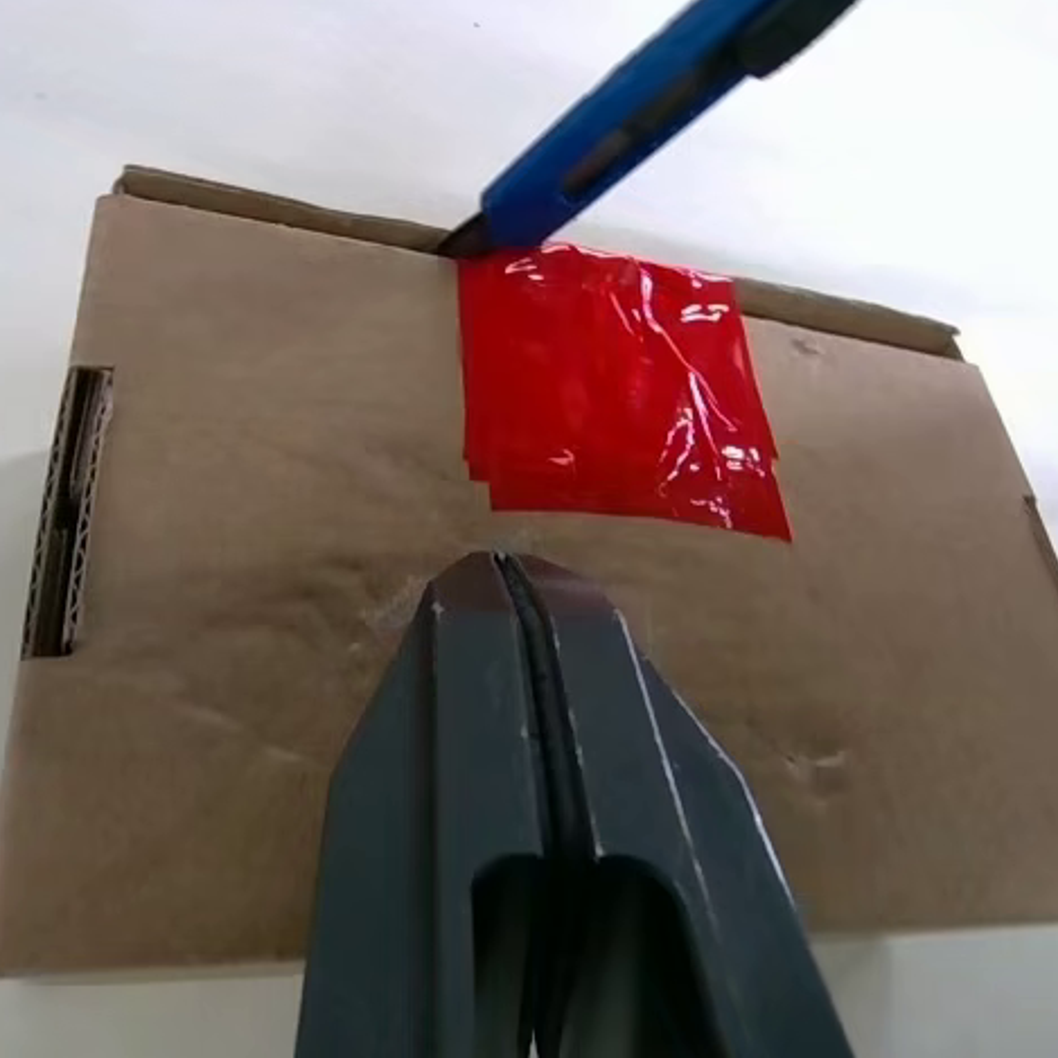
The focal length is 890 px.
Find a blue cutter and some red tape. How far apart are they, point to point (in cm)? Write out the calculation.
Blue cutter: at (750, 21), depth: about 10.5 cm
Red tape: at (610, 391), depth: about 12.5 cm
Gap across the image: about 4.4 cm
Depth gap = 12.5 - 10.5 = 2.0 cm
Straight-line distance = sqrt(gap across the image^2 + depth gap^2) = sqrt(4.4^2 + 2.0^2) = 4.8 cm
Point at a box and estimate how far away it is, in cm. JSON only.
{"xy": [260, 492], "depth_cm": 10.4}
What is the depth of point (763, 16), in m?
0.10
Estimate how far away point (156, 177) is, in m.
0.12
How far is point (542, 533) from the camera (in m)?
0.11
